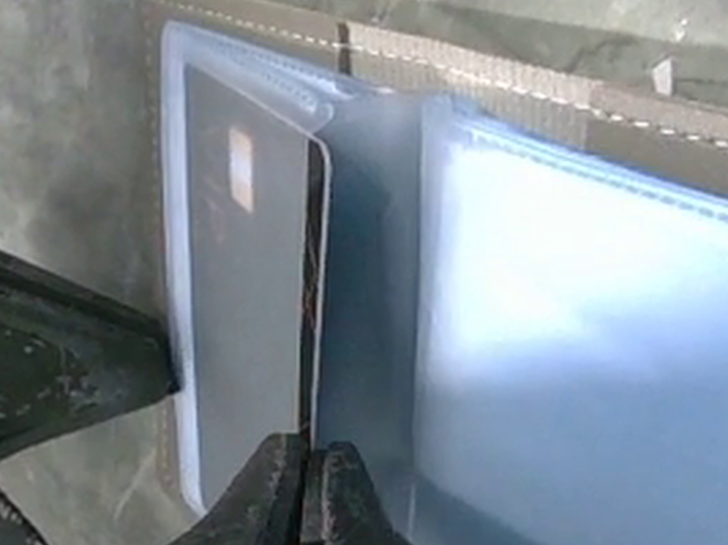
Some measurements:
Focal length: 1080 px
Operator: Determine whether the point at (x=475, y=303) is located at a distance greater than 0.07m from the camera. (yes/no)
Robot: yes
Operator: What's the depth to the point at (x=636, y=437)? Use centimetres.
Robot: 10.6cm
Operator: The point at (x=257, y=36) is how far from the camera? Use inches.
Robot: 6.7in
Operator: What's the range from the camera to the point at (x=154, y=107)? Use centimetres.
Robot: 20.4cm
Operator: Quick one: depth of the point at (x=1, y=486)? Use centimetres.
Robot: 31.1cm
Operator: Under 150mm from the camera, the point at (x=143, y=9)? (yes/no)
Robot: no
